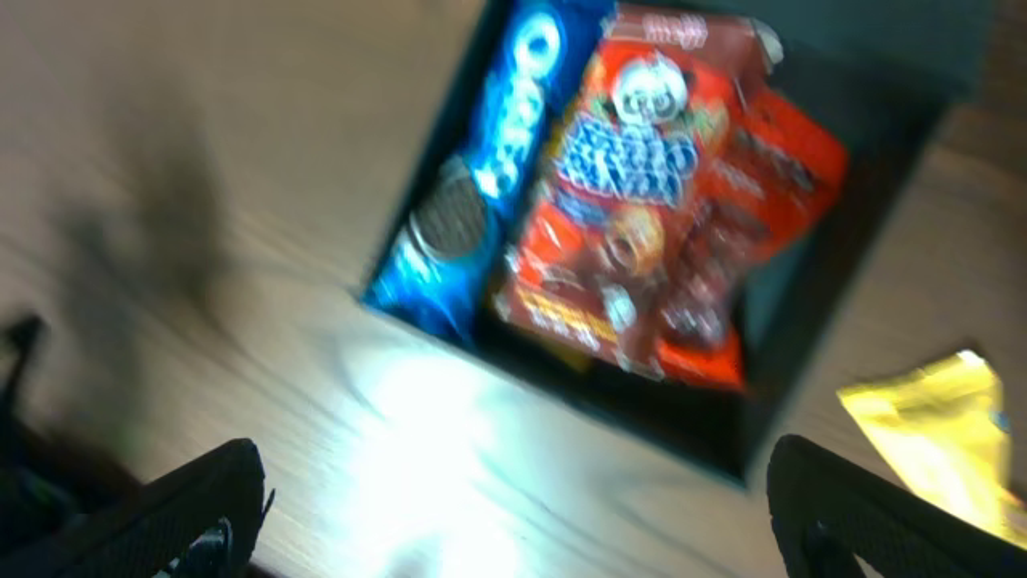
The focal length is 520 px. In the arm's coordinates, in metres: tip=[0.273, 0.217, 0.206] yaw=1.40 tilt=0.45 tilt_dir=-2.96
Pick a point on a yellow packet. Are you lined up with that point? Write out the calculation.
Yellow packet: pixel (928, 418)
Spot straight below the gripper: (567, 351)
Offset right in the picture: about 0.185 m
Offset up in the picture: about -0.034 m
Picture right, in the arm's axes = (cos(yaw), sin(yaw)) = (cos(1.40), sin(1.40)) = (0.170, 0.985)
Picture up, in the arm's axes = (-sin(yaw), cos(yaw)) = (-0.985, 0.170)
Move = offset right * picture right + offset up * picture up = 0.185 * (0.170, 0.985) + (-0.034) * (-0.985, 0.170) = (0.065, 0.176) m
Goal = tip + move = (0.273, 0.217) + (0.065, 0.176) = (0.338, 0.393) m
Distance to move = sqrt(0.065^2 + 0.176^2) = 0.188 m
Lined up (within 0.02 m)? 0.188 >= 0.02, so no
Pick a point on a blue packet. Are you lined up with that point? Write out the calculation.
Blue packet: pixel (554, 31)
Spot straight below the gripper: (567, 351)
Offset right in the picture: about -0.005 m
Offset up in the picture: about 0.150 m
Picture right, in the arm's axes = (cos(yaw), sin(yaw)) = (cos(1.40), sin(1.40)) = (0.170, 0.985)
Picture up, in the arm's axes = (-sin(yaw), cos(yaw)) = (-0.985, 0.170)
Move = offset right * picture right + offset up * picture up = -0.005 * (0.170, 0.985) + 0.150 * (-0.985, 0.170) = (-0.149, 0.021) m
Goal = tip + move = (0.273, 0.217) + (-0.149, 0.021) = (0.124, 0.238) m
Distance to move = sqrt((-0.149)^2 + 0.021^2) = 0.150 m
Lined up (within 0.02 m)? 0.150 >= 0.02, so no
